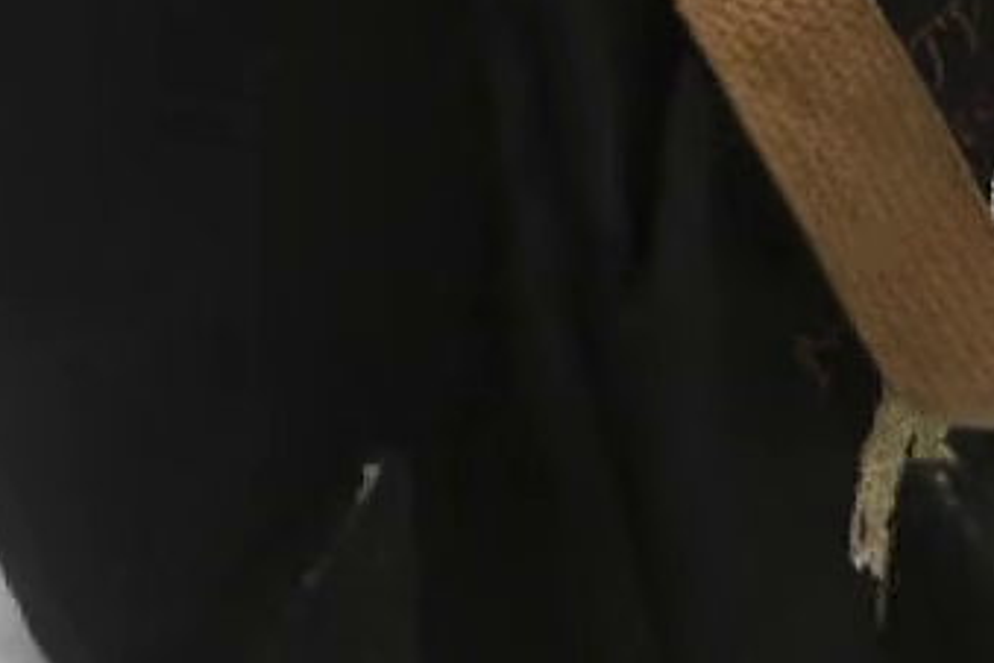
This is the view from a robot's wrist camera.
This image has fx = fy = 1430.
Give me the in-plane correction for aiming the gripper at the bag at <209, 107>.

Left: 5.2 cm and up: 2.1 cm.

How far is the bag at <209, 107> from me, looking through this camera?

17.2 cm.

